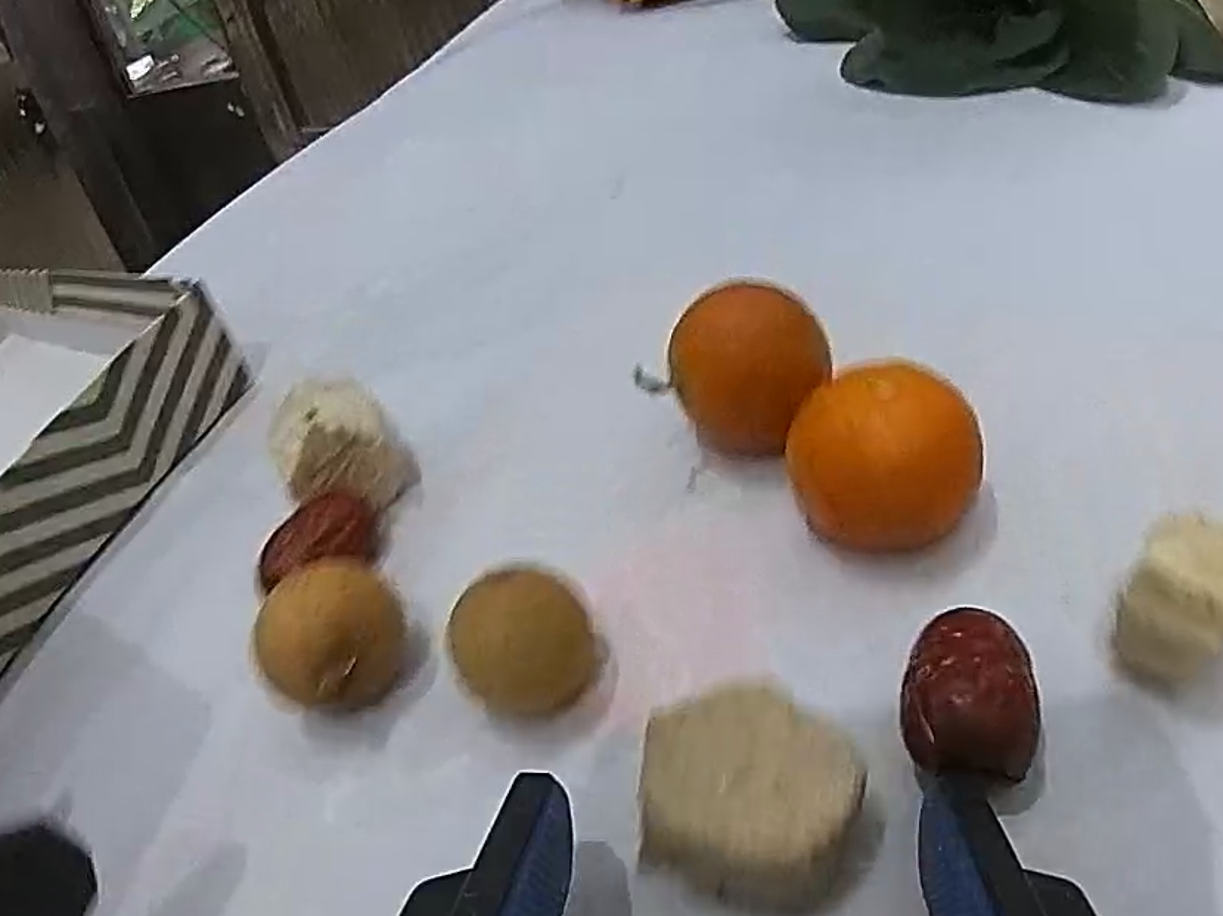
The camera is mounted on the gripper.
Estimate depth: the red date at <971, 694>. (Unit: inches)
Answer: The camera is 4.8 inches from the red date at <971, 694>.
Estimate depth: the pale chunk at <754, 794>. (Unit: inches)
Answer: The camera is 4.5 inches from the pale chunk at <754, 794>.
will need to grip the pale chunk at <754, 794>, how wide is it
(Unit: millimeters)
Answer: Probably around 30 millimeters.
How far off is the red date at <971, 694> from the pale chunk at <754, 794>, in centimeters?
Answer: Approximately 3.3 centimeters.
